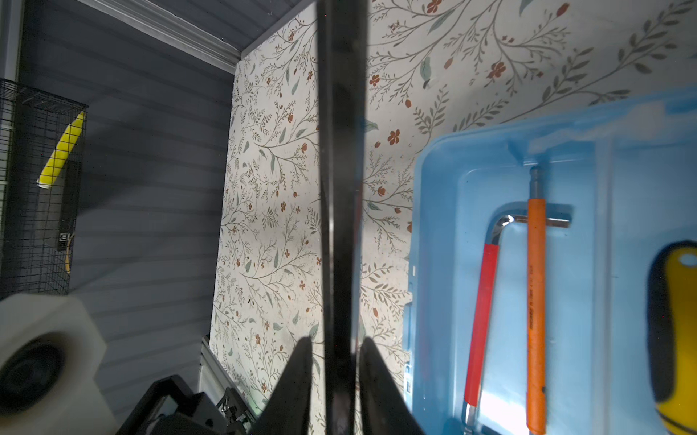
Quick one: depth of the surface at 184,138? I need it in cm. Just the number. 61.7
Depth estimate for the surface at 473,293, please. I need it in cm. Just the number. 21.5
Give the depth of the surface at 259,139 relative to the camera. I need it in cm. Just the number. 52.0
